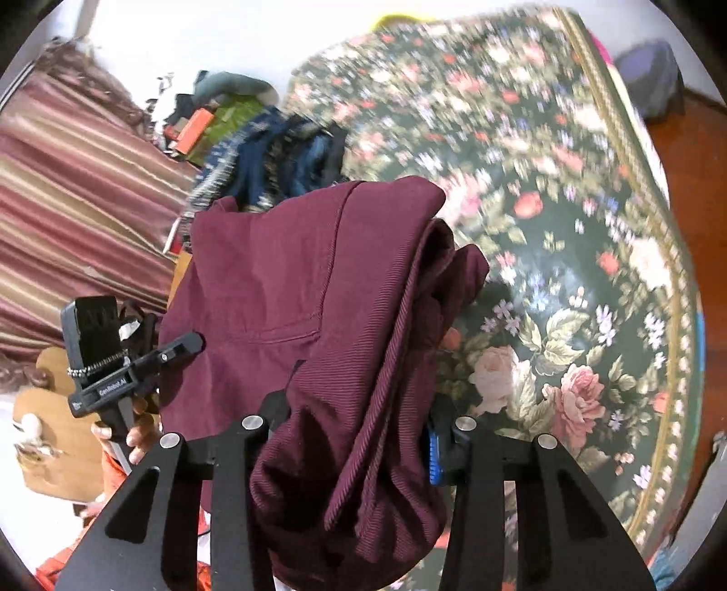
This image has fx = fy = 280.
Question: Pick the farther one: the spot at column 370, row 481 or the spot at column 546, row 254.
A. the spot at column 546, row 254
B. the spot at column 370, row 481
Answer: A

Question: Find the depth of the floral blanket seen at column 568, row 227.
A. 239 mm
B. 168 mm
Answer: B

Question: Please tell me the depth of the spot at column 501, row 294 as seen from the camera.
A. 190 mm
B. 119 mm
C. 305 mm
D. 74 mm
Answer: A

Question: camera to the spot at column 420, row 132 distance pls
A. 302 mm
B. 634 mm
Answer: A

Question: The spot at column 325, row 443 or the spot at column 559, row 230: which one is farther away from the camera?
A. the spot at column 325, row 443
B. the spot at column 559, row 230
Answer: B

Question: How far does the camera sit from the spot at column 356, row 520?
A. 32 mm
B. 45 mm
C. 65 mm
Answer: C

